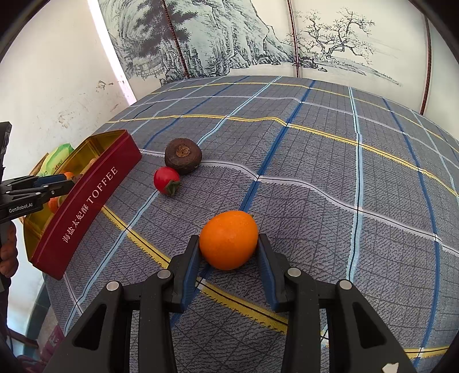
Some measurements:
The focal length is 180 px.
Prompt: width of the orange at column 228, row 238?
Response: roughly 0.040 m

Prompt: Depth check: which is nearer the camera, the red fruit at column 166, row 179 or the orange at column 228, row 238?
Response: the orange

